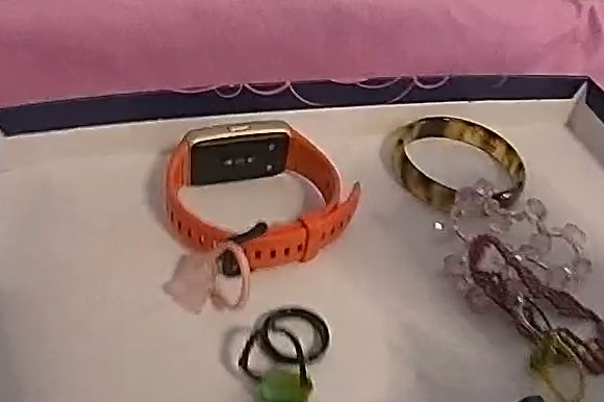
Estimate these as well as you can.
width of the orange smartwatch near <225, 153> in scene (centimetres): 6.7
nearer item, the orange smartwatch near <225, 153> vs the green stone pendant near <283, 388>: green stone pendant
the green stone pendant near <283, 388> / the orange smartwatch near <225, 153> distance (centimetres): 10.1
